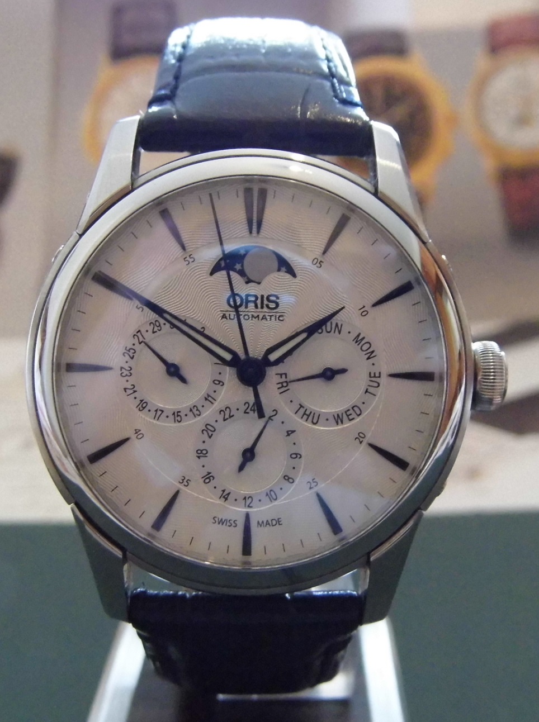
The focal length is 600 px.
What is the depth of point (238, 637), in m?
0.07
